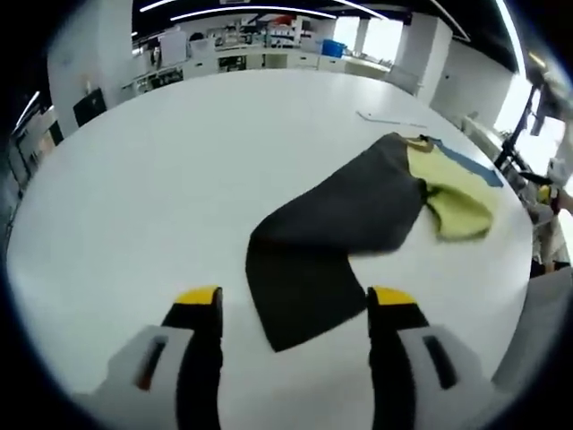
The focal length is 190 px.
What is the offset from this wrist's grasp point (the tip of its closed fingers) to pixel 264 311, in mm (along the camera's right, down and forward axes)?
(-21, 31, 10)

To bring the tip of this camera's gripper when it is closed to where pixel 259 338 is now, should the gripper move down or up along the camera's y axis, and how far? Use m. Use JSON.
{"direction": "down", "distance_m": 0.055}

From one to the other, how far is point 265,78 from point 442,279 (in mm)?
743

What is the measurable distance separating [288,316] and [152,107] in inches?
25.17

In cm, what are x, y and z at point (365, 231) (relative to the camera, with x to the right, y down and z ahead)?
(7.6, 2.3, 18.9)

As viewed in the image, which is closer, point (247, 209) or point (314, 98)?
point (247, 209)

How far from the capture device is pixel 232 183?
0.218 metres

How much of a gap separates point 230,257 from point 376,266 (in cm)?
14.4

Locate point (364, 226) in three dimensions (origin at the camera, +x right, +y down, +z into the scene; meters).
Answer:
(0.076, 0.017, 0.192)

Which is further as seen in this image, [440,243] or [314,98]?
[314,98]

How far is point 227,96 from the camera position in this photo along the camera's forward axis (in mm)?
412

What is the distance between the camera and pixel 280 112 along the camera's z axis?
1.165ft

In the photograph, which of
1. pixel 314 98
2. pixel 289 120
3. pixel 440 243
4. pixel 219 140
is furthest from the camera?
pixel 314 98

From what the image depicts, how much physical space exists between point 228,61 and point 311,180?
195.60 inches

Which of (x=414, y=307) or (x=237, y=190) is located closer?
(x=414, y=307)

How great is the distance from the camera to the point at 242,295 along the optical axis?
0.145 m

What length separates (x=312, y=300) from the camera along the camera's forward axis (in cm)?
14.4

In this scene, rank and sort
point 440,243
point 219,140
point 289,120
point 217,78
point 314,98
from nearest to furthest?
point 440,243 < point 219,140 < point 289,120 < point 314,98 < point 217,78

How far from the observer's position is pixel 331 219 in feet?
0.632

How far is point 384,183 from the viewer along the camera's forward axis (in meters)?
0.237

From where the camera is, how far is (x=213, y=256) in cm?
16.2

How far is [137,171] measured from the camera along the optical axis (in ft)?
0.722

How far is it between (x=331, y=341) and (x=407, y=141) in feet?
1.311

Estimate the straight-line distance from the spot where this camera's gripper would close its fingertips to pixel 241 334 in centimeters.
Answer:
6.7

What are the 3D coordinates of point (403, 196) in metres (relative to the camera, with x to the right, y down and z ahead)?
(0.147, -0.018, 0.222)

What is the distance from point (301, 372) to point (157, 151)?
14.23 inches

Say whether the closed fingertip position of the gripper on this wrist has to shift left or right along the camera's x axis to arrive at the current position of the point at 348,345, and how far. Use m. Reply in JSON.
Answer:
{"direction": "right", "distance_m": 0.050}
